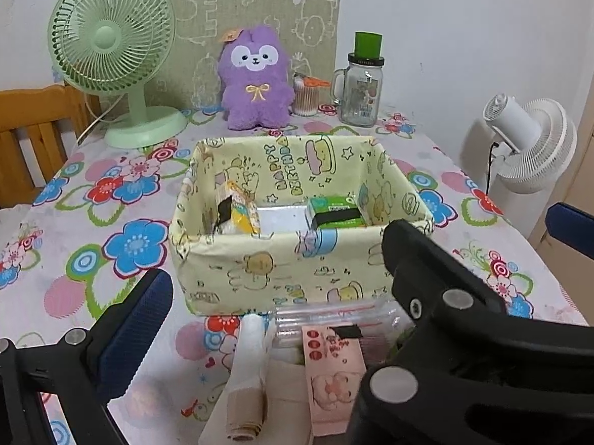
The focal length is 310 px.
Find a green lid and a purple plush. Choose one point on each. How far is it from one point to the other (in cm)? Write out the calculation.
Green lid: pixel (369, 46), depth ≈ 52.4 cm
Purple plush: pixel (256, 78), depth ≈ 54.1 cm
Gap across the image ≈ 21.5 cm
Depth gap = 54.1 - 52.4 = 1.7 cm
Total distance = √(gap across the image² + depth gap²) = √(21.5² + 1.7²) = 21.6 cm
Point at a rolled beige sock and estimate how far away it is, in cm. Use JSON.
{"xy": [247, 396], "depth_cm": 15.5}
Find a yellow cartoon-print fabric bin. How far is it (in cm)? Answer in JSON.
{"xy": [295, 274], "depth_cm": 21.6}
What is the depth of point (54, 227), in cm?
31.5
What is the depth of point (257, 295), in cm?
22.6
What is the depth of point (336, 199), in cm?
33.9
